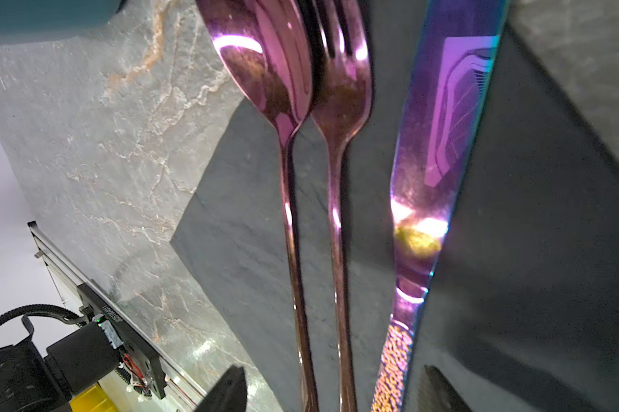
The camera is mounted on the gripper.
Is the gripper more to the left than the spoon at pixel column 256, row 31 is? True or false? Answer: False
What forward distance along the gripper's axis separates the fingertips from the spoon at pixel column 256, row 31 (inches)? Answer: 1.5
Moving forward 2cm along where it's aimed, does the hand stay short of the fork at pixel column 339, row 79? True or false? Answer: True
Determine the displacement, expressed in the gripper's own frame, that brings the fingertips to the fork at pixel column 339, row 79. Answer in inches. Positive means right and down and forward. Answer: [0.1, -3.0, 1.4]
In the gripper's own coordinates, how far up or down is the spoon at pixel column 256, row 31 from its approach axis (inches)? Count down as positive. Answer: -3.5
